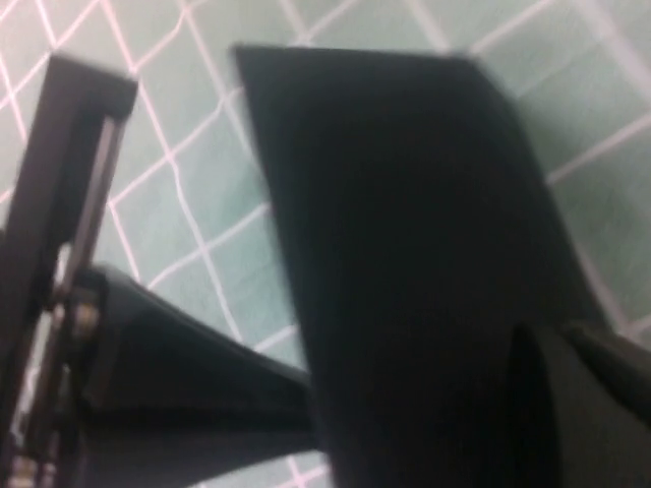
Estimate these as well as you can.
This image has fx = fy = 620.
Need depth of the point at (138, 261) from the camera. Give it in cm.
28.6
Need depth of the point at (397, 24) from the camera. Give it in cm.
23.2
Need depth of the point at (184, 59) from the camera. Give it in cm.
28.5
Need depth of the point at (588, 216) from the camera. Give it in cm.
19.0
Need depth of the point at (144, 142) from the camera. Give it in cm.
29.2
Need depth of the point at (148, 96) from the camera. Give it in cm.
29.5
